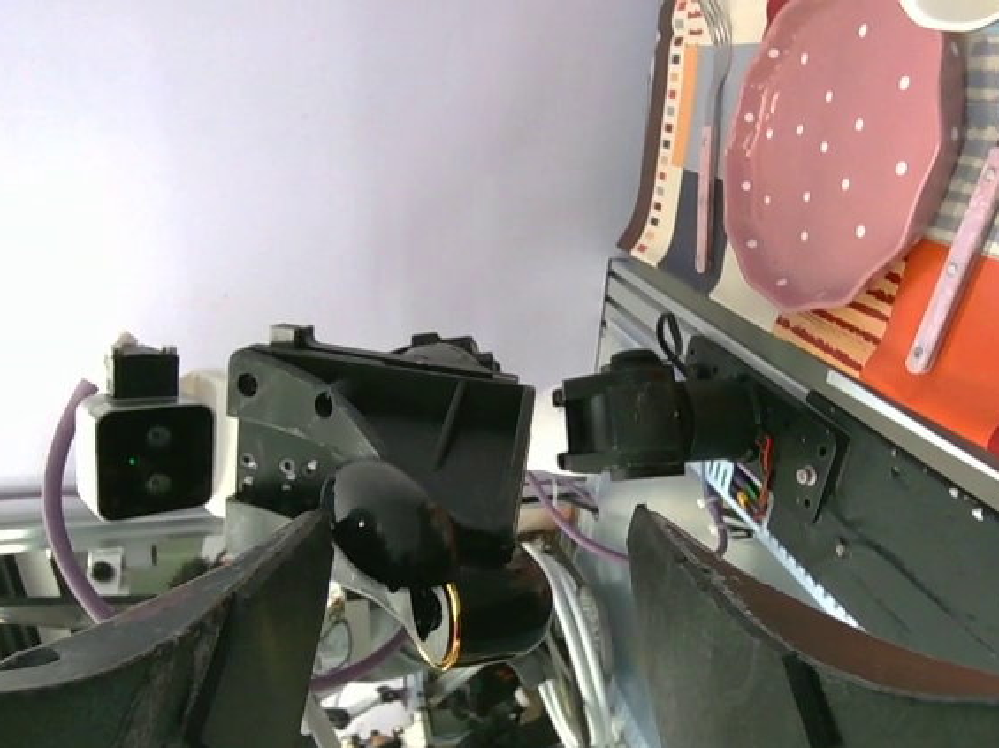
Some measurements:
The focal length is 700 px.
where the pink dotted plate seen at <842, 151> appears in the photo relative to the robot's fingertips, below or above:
Above.
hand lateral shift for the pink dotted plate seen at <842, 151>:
0.212 m right.
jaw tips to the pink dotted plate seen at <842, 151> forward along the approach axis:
0.313 m.
